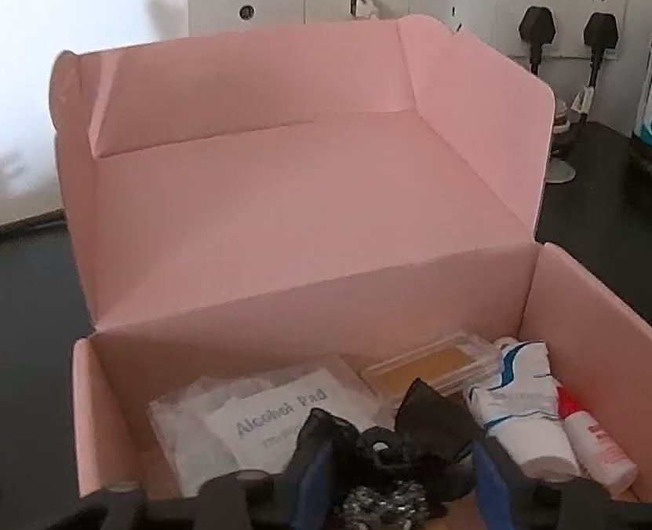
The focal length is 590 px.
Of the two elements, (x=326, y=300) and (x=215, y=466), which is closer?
(x=215, y=466)

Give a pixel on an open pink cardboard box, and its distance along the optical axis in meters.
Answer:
[637,348], 0.176 meters

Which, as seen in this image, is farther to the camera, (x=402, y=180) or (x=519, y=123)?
(x=402, y=180)

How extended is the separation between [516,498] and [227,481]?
5.0 cm

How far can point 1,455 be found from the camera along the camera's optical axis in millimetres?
205

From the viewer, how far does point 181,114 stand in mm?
270

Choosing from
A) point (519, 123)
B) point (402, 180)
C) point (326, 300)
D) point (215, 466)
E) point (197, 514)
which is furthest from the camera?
point (402, 180)

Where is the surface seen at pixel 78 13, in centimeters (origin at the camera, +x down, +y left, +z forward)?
(-17.0, 17.1, 34.7)

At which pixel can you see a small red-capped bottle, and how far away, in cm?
(595, 445), 16.9 cm

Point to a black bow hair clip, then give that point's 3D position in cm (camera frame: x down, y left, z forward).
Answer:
(393,458), at (4.7, -1.6, 13.6)

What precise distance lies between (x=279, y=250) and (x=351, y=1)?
284mm

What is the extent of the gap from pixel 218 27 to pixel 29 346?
0.25m

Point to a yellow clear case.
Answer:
(433, 367)

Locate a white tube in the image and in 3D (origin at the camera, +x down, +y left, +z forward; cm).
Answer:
(522, 418), at (4.6, -5.9, 16.7)

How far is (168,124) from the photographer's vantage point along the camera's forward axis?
0.878 ft

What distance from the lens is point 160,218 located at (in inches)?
8.63

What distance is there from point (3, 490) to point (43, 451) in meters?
0.02

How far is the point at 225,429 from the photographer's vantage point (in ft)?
0.58

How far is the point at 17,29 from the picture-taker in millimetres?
334

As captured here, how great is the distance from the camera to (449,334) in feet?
0.74

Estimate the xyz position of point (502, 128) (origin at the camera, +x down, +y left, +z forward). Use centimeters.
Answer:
(-5.8, -7.2, 23.1)

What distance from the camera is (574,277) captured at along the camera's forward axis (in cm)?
20.2
